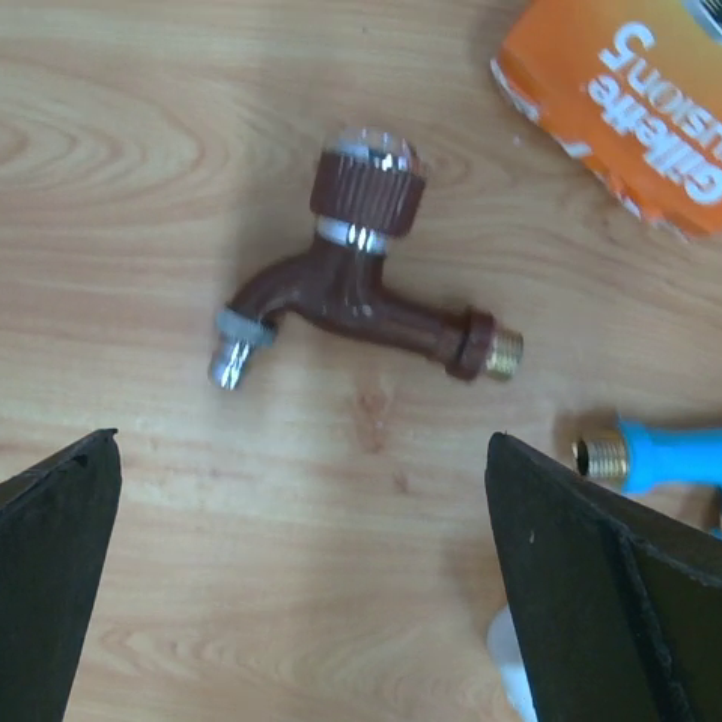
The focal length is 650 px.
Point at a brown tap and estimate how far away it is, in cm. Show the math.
Pixel: (325, 286)
Endpoints: (358, 130), (365, 340)
Size in the image = √((365 - 358)² + (340 - 130)²) = 210 px
Physical size ≈ 7.1 cm
Depth = focal length · physical size / size in the image = 650 · 7.1 / 210 = 22.0 cm
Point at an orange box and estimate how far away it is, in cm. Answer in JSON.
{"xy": [679, 89], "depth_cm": 21.6}
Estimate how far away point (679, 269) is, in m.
0.247
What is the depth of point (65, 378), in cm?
26.2
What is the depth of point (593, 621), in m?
0.094
